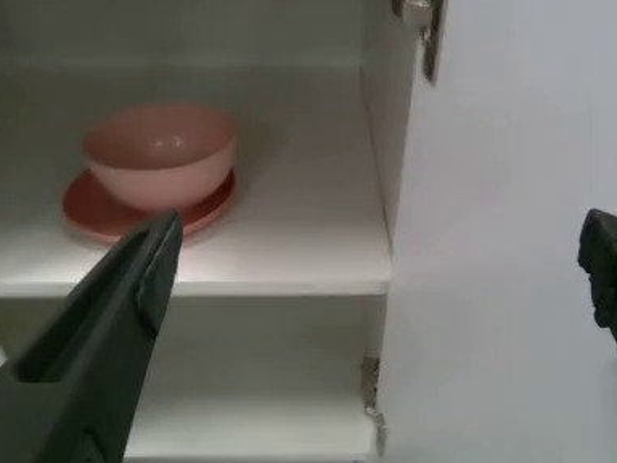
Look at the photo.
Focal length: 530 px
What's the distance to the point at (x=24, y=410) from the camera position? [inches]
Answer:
About 2.8 inches.
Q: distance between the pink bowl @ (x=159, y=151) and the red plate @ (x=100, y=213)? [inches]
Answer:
About 3.7 inches.
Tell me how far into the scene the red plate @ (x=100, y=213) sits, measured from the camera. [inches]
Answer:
About 19.6 inches.
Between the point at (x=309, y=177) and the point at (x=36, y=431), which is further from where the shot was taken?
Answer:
The point at (x=309, y=177).
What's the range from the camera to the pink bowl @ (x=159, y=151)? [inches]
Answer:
About 21.9 inches.
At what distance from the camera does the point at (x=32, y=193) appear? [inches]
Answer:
About 21.7 inches.
